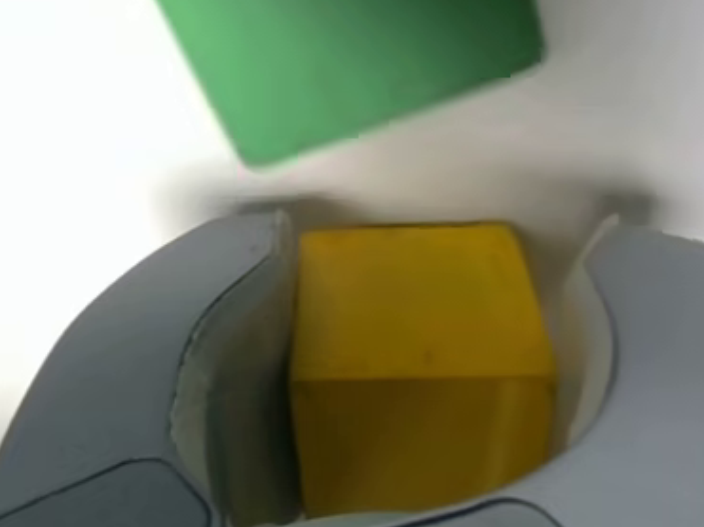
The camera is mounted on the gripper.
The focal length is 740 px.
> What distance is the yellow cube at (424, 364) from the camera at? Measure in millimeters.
about 113 millimeters
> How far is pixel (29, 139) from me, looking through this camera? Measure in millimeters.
about 136 millimeters
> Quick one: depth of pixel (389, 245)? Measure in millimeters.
about 140 millimeters
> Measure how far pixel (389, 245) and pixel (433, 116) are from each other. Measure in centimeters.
about 2.5 centimeters
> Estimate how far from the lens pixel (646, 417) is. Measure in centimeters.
about 7.1 centimeters
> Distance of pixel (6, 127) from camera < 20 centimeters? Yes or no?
yes
